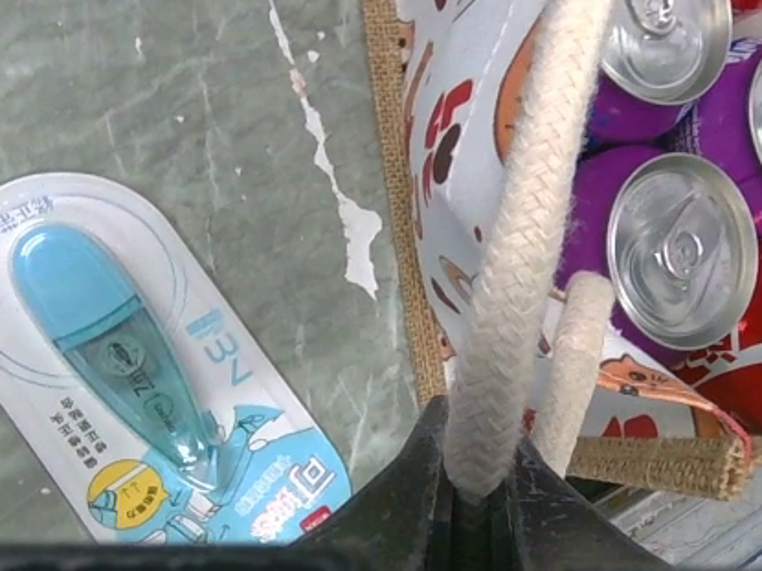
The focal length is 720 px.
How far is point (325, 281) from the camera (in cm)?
26.6
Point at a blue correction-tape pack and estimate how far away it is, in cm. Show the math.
Location: (173, 436)
Endpoints: (32, 446), (226, 305)
Apparent size = sqrt((226 - 32)^2 + (446 - 305)^2) = 240 px
True size ≈ 7.3 cm
Distance from the camera = focal length * true size / apparent size = 720 * 7.3 / 240 = 21.9 cm
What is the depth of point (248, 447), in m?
0.252
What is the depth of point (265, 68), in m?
0.255
